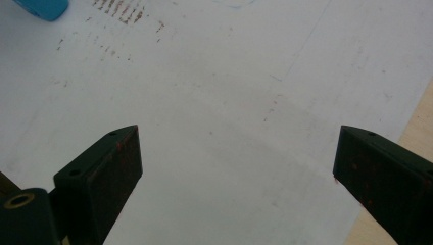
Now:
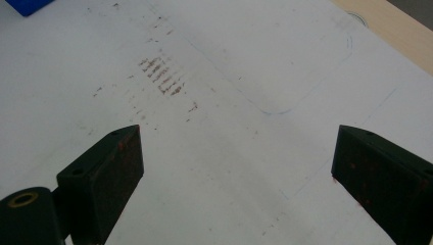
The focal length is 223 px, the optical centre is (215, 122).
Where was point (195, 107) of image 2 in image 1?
[162, 26]
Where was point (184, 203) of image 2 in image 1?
[178, 117]
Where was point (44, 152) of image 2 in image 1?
[28, 117]
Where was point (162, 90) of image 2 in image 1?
[124, 21]
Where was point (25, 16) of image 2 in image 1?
out of view
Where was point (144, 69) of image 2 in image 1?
[100, 8]
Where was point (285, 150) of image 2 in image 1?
[265, 36]
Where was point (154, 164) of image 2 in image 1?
[138, 92]
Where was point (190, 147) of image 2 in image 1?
[168, 64]
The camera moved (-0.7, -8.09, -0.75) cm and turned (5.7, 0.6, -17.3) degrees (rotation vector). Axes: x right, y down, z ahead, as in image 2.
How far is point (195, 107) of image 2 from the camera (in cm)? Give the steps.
In image 1: (162, 26)
Lens distortion: small
Corrected for the turn = (162, 26) rotated by (-5.7, -0.6, 17.3) degrees = (188, 40)
Disparity in y = 40 - 107 = -67 px
Pixels from centre = 40 - 122 = -82 px
Depth = (focal length * move down - pixels from centre * move ahead) / disparity = (223 * (-8.09) - (-82) * (-0.75)) / (-67) = (-1804.07 - 61.5) / (-67) = -1865.57 / (-67) = 27.8 cm
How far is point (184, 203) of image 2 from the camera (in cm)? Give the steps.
In image 1: (178, 117)
Lens distortion: small
Corrected for the turn = (178, 117) rotated by (-5.7, -0.6, 17.3) degrees = (175, 128)
Disparity in y = 128 - 203 = -75 px
Pixels from centre = 128 - 122 = 6 px
Depth = (focal length * move down - pixels from centre * move ahead) / disparity = (223 * (-8.09) - 6 * (-0.75)) / (-75) = (-1804.07 - (-4.5)) / (-75) = -1799.57 / (-75) = 24.0 cm
